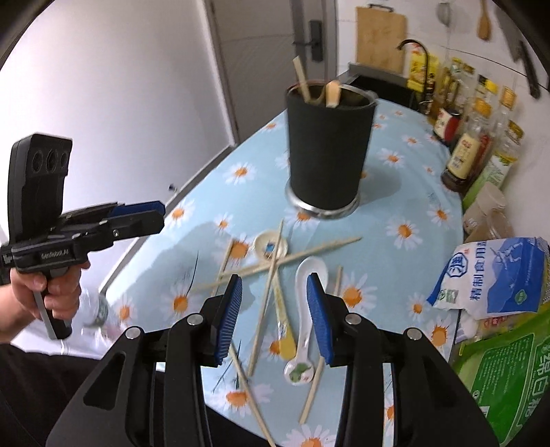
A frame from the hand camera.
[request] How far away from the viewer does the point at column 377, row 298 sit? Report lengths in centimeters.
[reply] approx. 22.0 centimetres
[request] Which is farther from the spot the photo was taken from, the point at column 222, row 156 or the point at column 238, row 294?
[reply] the point at column 222, row 156
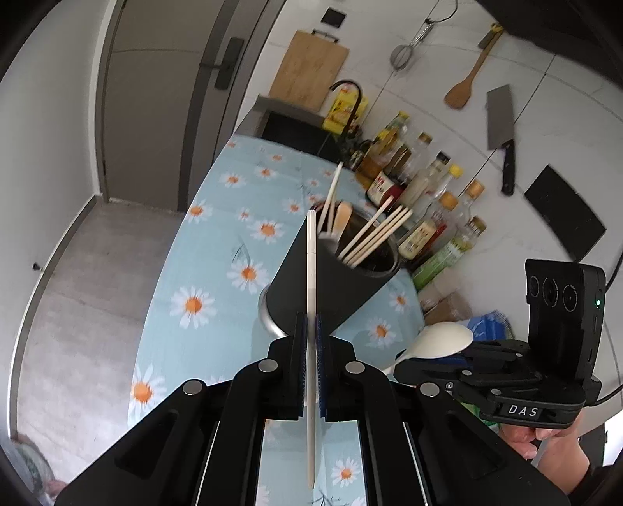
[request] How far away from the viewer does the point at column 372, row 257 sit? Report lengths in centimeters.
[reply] approx. 27.8 centimetres
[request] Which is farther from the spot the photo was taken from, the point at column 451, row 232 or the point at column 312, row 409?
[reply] the point at column 451, row 232
